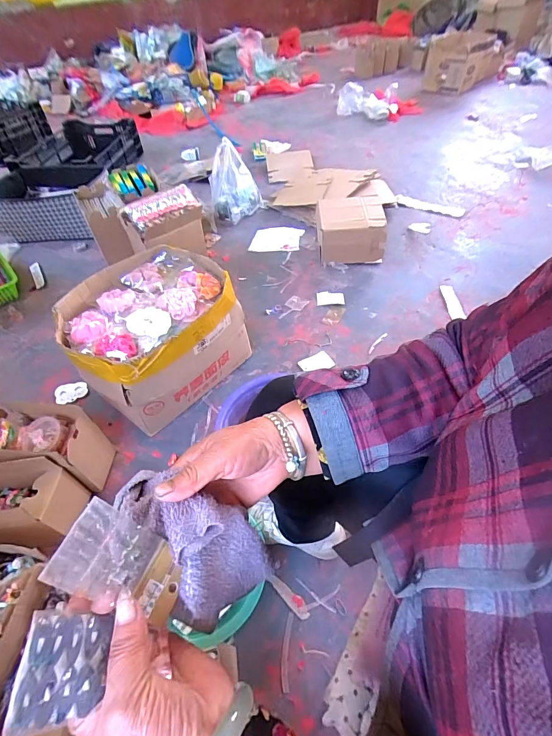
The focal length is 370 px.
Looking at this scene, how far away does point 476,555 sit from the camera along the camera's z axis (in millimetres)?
203

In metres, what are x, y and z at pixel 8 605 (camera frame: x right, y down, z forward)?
(-0.396, 0.352, 0.545)

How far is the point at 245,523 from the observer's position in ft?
0.978

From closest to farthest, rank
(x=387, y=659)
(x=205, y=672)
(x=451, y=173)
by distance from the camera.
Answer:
(x=205, y=672) → (x=387, y=659) → (x=451, y=173)

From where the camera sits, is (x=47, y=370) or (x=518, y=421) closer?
(x=518, y=421)

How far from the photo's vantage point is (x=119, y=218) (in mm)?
1255

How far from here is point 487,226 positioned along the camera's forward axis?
1502mm

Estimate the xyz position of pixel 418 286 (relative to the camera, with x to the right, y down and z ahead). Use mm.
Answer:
(491, -280, 1267)

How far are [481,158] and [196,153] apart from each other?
1.612 metres

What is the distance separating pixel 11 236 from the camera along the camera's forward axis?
166.2 cm

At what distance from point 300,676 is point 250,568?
0.469 meters

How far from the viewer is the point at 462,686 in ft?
0.601

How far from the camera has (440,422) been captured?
0.329m

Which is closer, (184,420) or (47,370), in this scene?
(184,420)

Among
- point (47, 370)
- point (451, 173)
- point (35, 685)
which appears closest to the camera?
point (35, 685)

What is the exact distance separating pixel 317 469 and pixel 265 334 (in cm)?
82.7

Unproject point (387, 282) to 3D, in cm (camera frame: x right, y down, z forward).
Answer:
(39.2, -30.0, 129.2)

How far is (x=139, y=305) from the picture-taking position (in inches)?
33.89

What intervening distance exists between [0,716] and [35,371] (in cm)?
85.3

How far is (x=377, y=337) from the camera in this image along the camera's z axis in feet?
3.645

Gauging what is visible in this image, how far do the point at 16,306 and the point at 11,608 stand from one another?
1134 millimetres

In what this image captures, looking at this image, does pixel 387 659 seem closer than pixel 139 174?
Yes

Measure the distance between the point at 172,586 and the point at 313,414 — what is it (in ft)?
0.547
